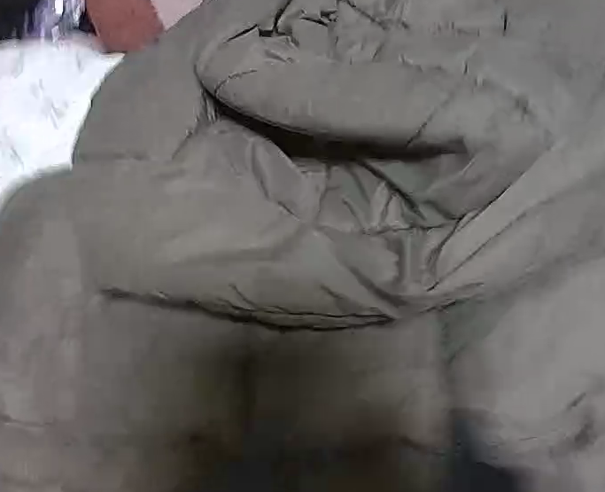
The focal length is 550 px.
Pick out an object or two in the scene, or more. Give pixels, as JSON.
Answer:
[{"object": "jacket", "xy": [415, 199]}]

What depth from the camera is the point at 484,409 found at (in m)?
0.17

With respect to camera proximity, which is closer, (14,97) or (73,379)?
(73,379)

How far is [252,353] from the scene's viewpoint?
200mm

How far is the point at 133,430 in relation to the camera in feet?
0.67

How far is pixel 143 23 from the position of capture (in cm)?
47.6

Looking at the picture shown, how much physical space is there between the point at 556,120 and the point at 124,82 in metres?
0.20

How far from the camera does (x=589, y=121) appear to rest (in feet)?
0.58

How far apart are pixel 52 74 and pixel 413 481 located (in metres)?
0.51

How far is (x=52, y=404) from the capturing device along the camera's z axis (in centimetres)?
21.3

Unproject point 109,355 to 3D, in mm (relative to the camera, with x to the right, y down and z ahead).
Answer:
(-80, 44, 212)

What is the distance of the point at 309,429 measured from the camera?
18.2cm

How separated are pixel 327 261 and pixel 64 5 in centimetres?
53.4

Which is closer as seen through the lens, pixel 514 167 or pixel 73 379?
pixel 514 167

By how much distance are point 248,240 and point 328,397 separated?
0.06 metres

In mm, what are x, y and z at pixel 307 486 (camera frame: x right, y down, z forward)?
(1, 85, 181)

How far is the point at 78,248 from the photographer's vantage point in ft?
0.76

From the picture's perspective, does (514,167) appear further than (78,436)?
No
